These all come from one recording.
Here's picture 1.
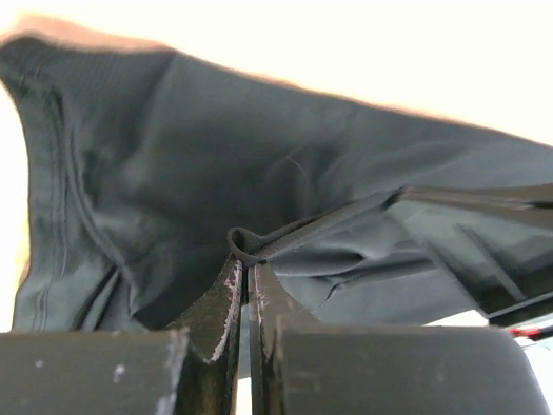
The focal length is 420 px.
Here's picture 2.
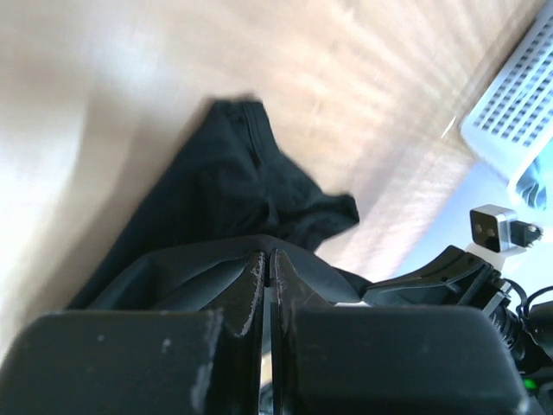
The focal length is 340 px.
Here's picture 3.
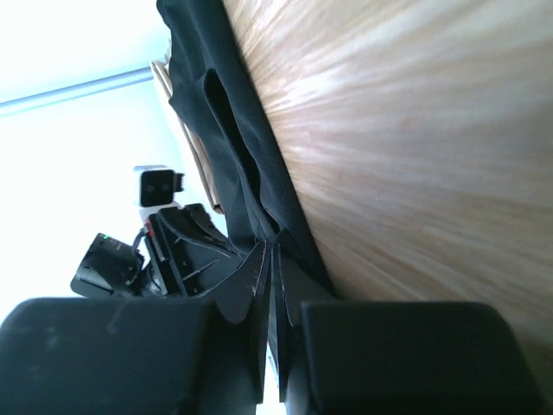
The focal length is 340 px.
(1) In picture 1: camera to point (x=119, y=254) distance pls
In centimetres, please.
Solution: 19.2 cm
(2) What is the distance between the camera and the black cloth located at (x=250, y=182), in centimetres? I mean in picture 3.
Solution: 16.3 cm
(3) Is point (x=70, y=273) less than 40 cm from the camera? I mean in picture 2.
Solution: yes
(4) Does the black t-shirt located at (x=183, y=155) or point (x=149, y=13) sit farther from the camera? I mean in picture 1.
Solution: the black t-shirt located at (x=183, y=155)
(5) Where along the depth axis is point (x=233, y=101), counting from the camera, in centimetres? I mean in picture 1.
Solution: 18.6 cm
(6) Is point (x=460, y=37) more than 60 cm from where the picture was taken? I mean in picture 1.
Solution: no
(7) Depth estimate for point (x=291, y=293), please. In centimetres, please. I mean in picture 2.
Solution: 9.1 cm
